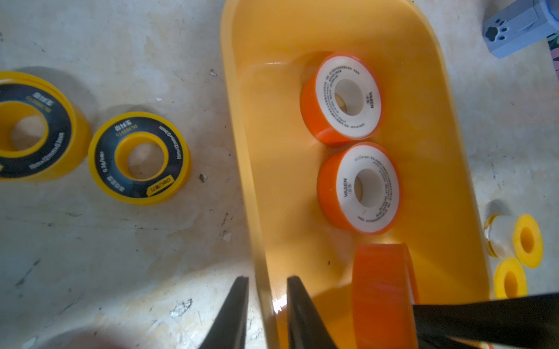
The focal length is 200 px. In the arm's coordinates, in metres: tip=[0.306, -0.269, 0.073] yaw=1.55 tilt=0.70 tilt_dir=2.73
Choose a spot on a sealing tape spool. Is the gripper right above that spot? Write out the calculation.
Sealing tape spool: at (53, 158)
Where the gripper would land: (248, 258)
Offset right in the image ≈ -0.115 m
Offset up in the image ≈ 0.062 m
Image right, in the arm's axes = (cos(yaw), sin(yaw)) = (cos(1.55), sin(1.55)) = (0.021, 1.000)
Image up, in the arm's axes = (-sin(yaw), cos(yaw)) = (-1.000, 0.021)
Move = offset right · image right + offset up · image up = -0.115 · (0.021, 1.000) + 0.062 · (-1.000, 0.021) = (-0.064, -0.114) m
Target = tip + move = (0.306, -0.269) + (-0.064, -0.114) = (0.242, -0.383) m
Length of the move = √((-0.064)² + (-0.114)²) = 0.131 m
Lined up (within 0.02 m)? 0.131 ≥ 0.02, so no
